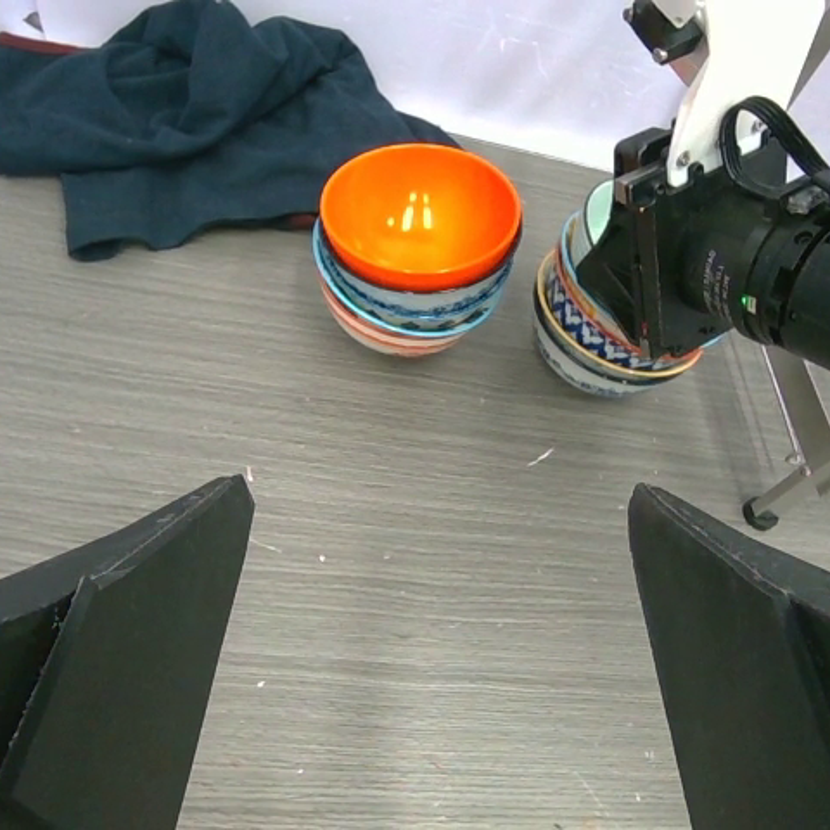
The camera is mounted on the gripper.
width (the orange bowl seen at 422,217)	11 centimetres
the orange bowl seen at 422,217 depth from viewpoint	41 centimetres
